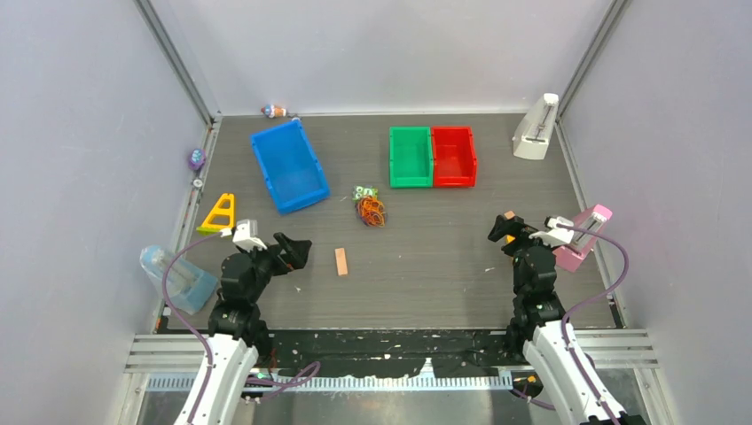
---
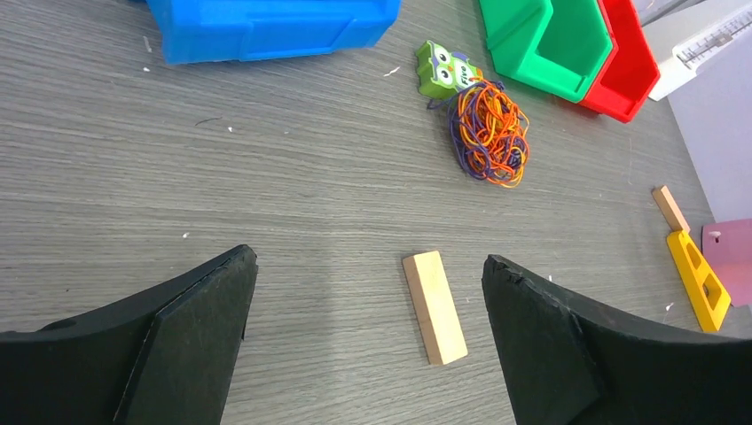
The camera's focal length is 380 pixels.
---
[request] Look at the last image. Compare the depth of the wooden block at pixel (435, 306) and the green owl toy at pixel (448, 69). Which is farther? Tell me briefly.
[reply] That's the green owl toy.
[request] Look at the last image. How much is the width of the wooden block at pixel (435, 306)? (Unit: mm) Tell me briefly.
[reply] Around 28 millimeters across.
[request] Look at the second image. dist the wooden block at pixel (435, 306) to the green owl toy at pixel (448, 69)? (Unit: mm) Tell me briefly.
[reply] Looks like 215 millimeters.
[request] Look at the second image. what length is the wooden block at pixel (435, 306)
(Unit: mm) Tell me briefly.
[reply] My estimate is 74 millimeters.
